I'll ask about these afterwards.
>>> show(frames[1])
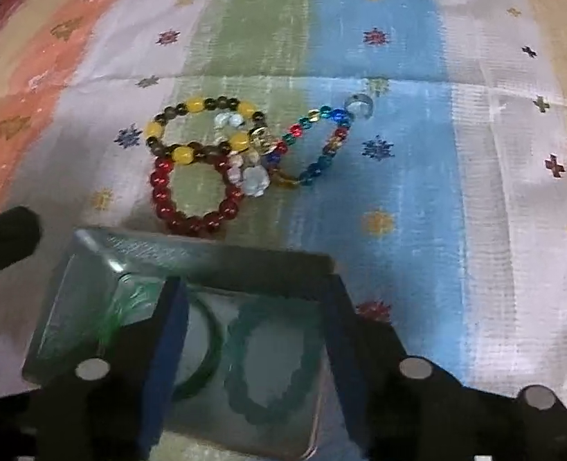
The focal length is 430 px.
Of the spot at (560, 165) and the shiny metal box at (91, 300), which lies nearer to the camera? In the comparison between the spot at (560, 165) and the shiny metal box at (91, 300), the closer to the camera is the shiny metal box at (91, 300).
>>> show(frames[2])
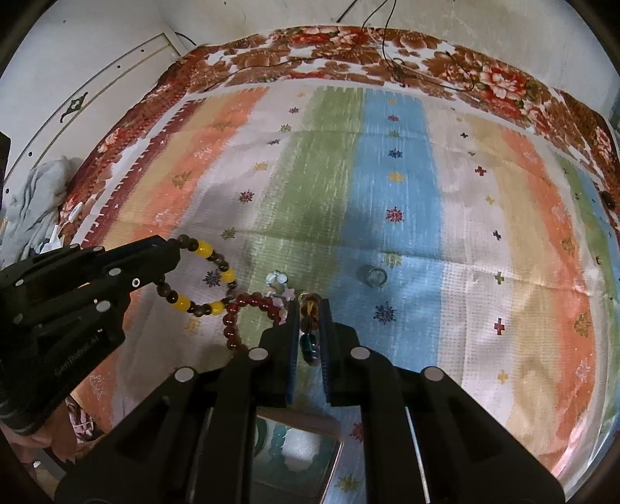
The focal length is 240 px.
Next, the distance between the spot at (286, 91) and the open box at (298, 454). The real-world distance between the spot at (286, 91) and the open box at (298, 454) is approximately 24.0 inches.
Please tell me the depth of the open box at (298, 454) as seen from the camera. Judging by eye, the open box at (298, 454) is 6.1 inches from the camera.
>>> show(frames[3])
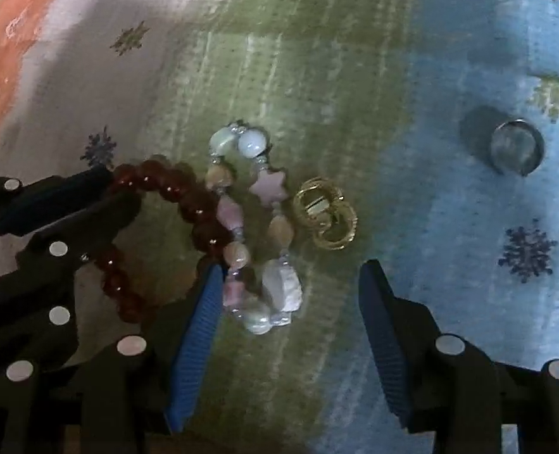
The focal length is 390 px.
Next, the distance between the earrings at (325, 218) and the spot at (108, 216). The Euclidean distance from the earrings at (325, 218) to the spot at (108, 216) measures 3.3 inches.
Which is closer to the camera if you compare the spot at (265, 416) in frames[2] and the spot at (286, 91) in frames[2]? For the spot at (265, 416) in frames[2] versus the spot at (286, 91) in frames[2], closer to the camera is the spot at (265, 416) in frames[2].
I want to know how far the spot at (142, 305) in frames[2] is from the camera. The spot at (142, 305) in frames[2] lies at roughly 9.3 inches from the camera.
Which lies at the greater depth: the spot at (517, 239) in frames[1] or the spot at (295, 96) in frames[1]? Comparing the spot at (295, 96) in frames[1] and the spot at (517, 239) in frames[1], the more distant object is the spot at (295, 96) in frames[1].
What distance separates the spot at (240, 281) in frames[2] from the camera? Judging by eye, the spot at (240, 281) in frames[2] is 9.8 inches from the camera.
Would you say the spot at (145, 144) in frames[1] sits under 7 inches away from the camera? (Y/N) N
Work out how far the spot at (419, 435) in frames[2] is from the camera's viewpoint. The camera depth at the spot at (419, 435) in frames[2] is 2.0 inches.
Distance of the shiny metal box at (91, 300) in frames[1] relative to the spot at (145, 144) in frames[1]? The actual distance between the spot at (145, 144) in frames[1] and the shiny metal box at (91, 300) in frames[1] is close to 5.3 inches.
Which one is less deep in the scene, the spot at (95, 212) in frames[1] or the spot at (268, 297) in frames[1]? Of the spot at (95, 212) in frames[1] and the spot at (268, 297) in frames[1], the one in front from the camera's view is the spot at (268, 297) in frames[1].
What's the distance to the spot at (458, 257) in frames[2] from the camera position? From the lens, the spot at (458, 257) in frames[2] is about 9.1 inches away.
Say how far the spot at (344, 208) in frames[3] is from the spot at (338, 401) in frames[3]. The distance from the spot at (344, 208) in frames[3] to the spot at (338, 401) in frames[3] is 2.8 inches.
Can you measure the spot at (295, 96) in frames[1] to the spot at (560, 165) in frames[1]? The Euclidean distance from the spot at (295, 96) in frames[1] to the spot at (560, 165) in frames[1] measures 8.4 inches.
